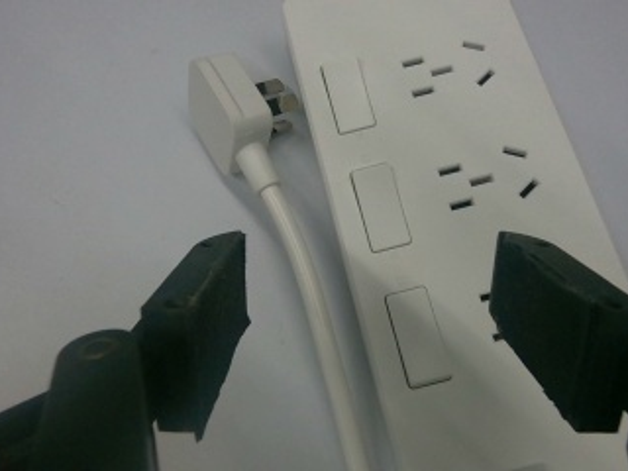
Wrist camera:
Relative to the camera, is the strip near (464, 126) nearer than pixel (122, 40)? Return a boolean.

True

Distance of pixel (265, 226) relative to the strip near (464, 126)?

8.4cm

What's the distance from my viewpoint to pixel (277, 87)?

17.9cm

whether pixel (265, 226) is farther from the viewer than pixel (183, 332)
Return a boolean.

True

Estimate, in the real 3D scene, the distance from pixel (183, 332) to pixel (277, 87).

13.6cm

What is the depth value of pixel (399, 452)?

12.5cm

